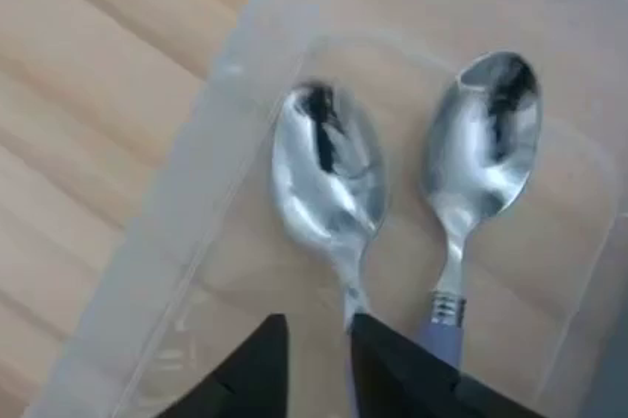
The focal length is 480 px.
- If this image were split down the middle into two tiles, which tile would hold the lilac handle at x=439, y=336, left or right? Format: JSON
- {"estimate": "right"}
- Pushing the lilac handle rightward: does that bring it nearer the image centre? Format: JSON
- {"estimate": "no"}
